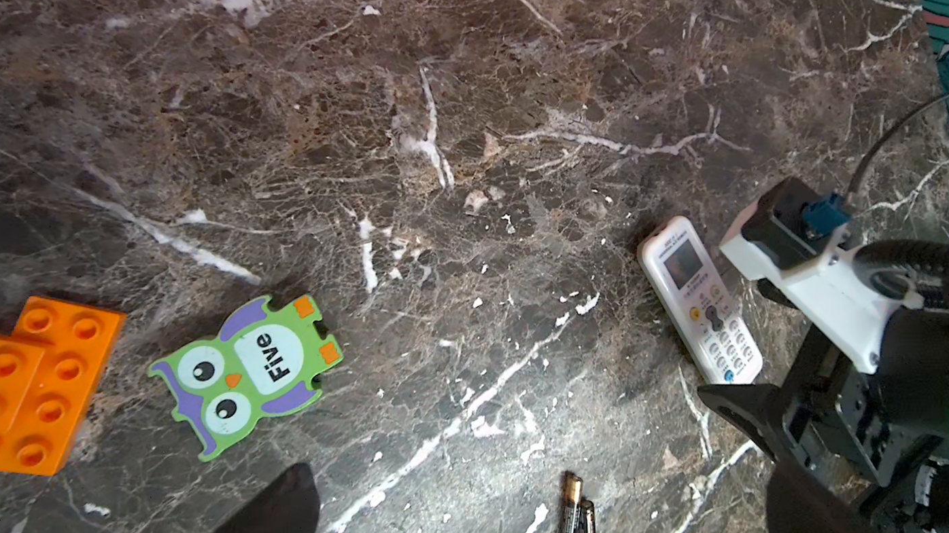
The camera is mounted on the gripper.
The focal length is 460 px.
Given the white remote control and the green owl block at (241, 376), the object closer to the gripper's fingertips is the green owl block.
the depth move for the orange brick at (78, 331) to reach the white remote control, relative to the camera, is farther
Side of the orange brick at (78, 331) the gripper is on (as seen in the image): right
